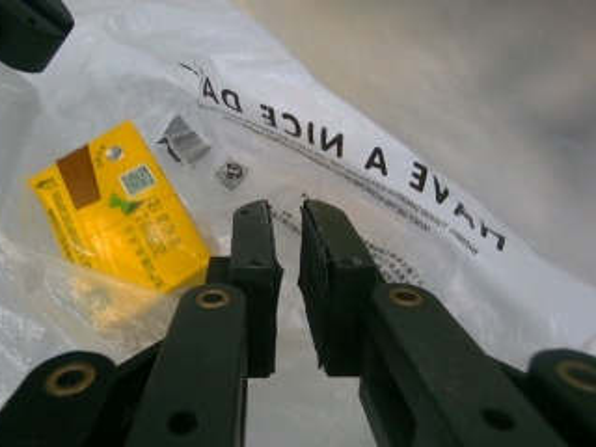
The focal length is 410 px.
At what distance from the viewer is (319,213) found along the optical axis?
4.12 inches

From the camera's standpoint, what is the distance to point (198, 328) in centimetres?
6.4

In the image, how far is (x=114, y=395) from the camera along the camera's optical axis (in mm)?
53

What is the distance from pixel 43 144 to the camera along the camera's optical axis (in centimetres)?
26.5

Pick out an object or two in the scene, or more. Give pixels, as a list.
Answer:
- yellow carton (120, 218)

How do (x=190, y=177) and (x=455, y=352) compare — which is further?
(x=190, y=177)

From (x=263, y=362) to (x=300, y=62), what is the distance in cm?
25.2

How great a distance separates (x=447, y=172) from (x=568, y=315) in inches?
3.72

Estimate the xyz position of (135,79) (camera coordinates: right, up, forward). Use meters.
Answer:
(-0.120, 0.106, 0.287)

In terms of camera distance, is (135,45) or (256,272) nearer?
(256,272)

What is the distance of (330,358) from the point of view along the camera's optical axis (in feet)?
0.267

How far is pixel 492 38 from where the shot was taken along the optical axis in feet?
0.960

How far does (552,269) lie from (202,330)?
0.689 feet

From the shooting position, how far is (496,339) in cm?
20.5

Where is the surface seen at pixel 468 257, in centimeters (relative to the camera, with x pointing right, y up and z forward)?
(8.8, -1.8, 22.0)

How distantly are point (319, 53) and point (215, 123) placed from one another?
93 millimetres

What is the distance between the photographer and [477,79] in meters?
0.276

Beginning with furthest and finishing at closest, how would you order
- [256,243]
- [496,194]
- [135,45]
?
[135,45] → [496,194] → [256,243]
